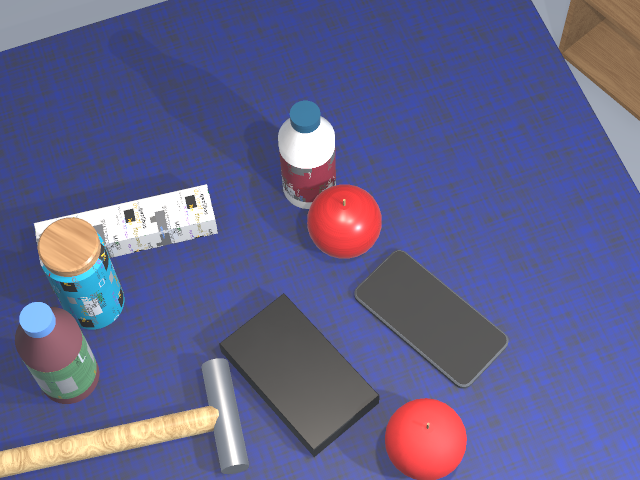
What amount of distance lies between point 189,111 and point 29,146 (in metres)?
0.180

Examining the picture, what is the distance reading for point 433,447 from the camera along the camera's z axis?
113.3 cm

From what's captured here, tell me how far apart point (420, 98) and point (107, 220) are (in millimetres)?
374

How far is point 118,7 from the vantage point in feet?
8.192

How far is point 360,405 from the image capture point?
3.934 feet

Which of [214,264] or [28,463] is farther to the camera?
[214,264]

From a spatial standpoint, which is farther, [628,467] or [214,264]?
[214,264]

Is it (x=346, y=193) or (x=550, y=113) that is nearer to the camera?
(x=346, y=193)

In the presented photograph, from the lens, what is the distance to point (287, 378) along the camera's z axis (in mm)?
1213

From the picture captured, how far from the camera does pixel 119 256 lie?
51.35 inches

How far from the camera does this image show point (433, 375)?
123.7 centimetres

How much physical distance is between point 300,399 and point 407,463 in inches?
5.02

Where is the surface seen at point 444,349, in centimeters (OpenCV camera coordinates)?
(12.5, 11.0, 124.0)

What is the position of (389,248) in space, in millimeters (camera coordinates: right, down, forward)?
(73, 9, 1301)

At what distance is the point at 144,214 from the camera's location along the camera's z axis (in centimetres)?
128.8

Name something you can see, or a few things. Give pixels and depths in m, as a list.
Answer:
- bottle [56,353]: 1.135 m
- hammer [148,432]: 1.191 m

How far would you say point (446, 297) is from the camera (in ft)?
4.152

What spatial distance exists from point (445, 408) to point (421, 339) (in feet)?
0.349
